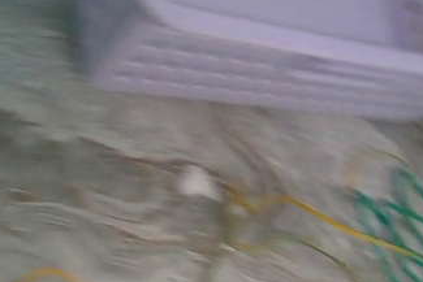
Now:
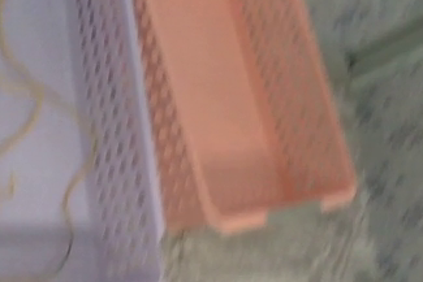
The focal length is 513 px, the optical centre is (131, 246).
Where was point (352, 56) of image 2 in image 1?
out of view
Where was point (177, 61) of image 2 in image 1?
out of view
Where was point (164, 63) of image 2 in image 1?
out of view
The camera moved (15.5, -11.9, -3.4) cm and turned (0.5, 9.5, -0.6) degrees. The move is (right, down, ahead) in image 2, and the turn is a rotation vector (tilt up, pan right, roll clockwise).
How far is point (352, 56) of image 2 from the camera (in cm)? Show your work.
Same point in image 1: out of view, so can't triangulate
Estimated depth ≈ 74.2 cm
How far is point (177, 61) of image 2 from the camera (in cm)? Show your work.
Same point in image 1: out of view, so can't triangulate
Estimated depth ≈ 50.8 cm
